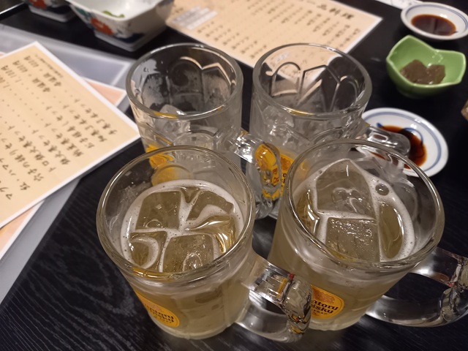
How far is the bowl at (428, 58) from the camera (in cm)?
39.1
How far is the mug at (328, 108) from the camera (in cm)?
27.2
